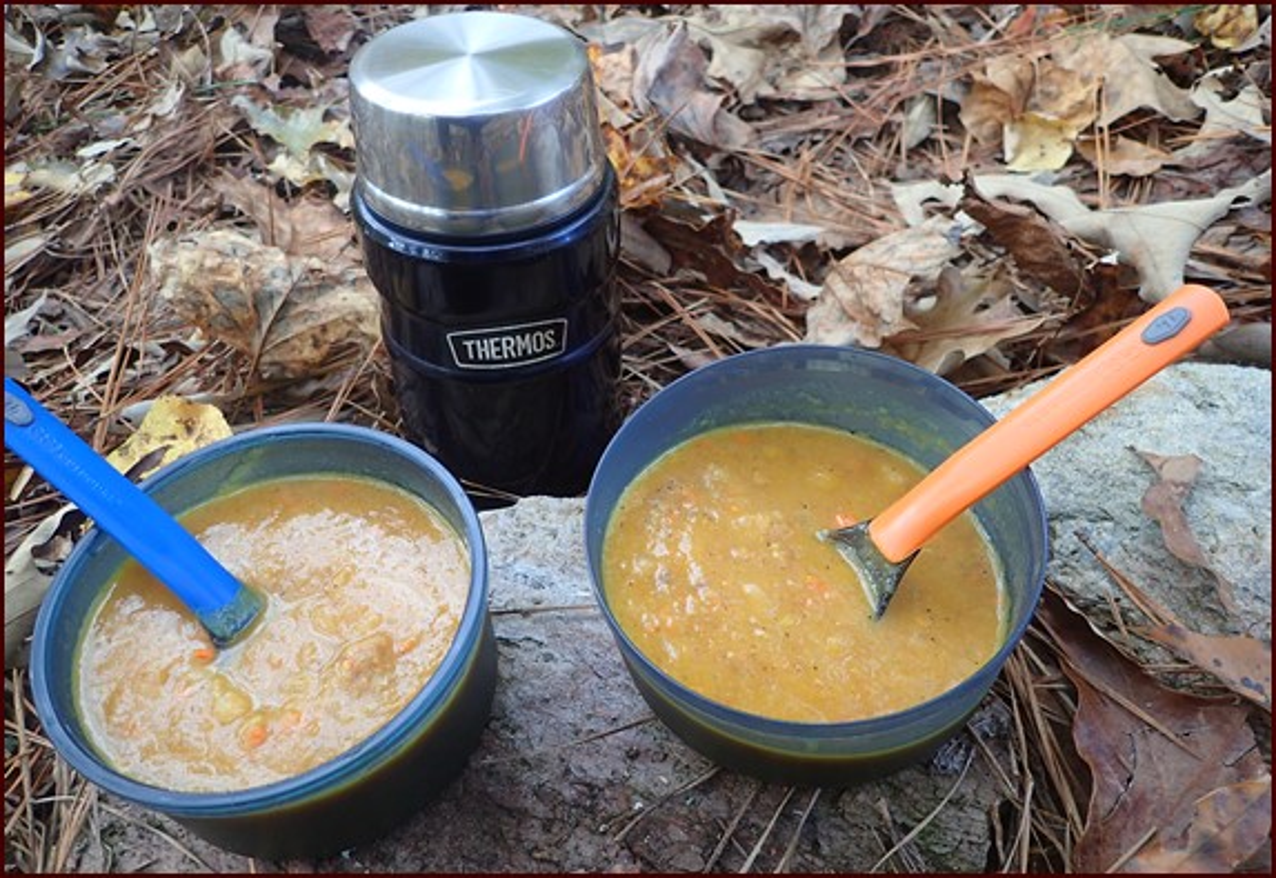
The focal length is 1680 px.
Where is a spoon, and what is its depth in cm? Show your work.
Location: (1023, 436)
Edges: (854, 570), (1214, 294)
Size in the image = sqrt((1214 - 854)**2 + (570 - 294)**2) = 454 px
Real size ~ 14.6 cm
Depth = focal length * real size / size in the image = 1680 * 14.6 / 454 = 54.0 cm
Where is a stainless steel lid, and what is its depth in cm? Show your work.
Location: (474, 123)
Edges: (352, 114), (601, 134)
Size in the image = sqrt((601 - 352)**2 + (134 - 114)**2) = 250 px
Real size ~ 8.5 cm
Depth = focal length * real size / size in the image = 1680 * 8.5 / 250 = 57.1 cm
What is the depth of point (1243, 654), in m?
0.566
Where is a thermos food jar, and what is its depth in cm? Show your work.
Location: (492, 247)
Edges: (456, 16), (527, 492)
Size in the image = sqrt((527 - 456)**2 + (492 - 16)**2) = 481 px
Real size ~ 17.1 cm
Depth = focal length * real size / size in the image = 1680 * 17.1 / 481 = 59.7 cm
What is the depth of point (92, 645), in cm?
56.1
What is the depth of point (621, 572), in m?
0.577
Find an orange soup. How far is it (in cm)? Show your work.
Location: (785, 581)
Edges: (612, 519), (999, 643)
Size in the image = sqrt((999 - 612)**2 + (643 - 519)**2) = 406 px
Real size ~ 13.8 cm
Depth = focal length * real size / size in the image = 1680 * 13.8 / 406 = 57.1 cm
